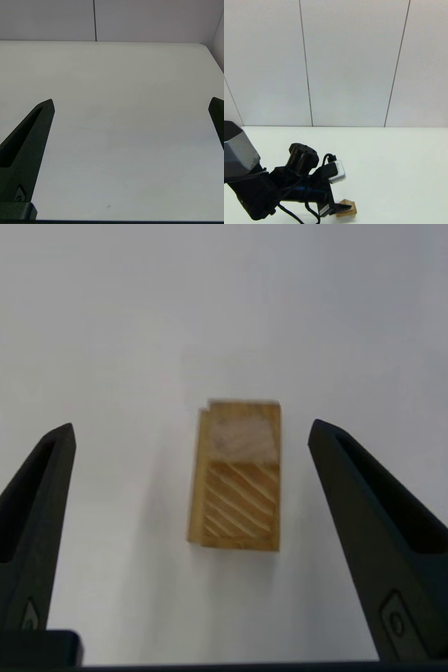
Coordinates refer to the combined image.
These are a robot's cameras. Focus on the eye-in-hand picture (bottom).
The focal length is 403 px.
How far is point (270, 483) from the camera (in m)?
0.159
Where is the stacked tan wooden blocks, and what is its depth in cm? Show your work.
Location: (239, 474)
Edge pixels: (232, 548), (241, 400)
Size in pixels = √((241 − 232)² + (548 − 400)²) = 148 px
Actual size ≈ 6.0 cm
Distance from the camera = focal length × actual size / size in pixels = 403 × 6.0 / 148 = 16.3 cm
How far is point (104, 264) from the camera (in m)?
0.231
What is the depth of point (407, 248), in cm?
21.7
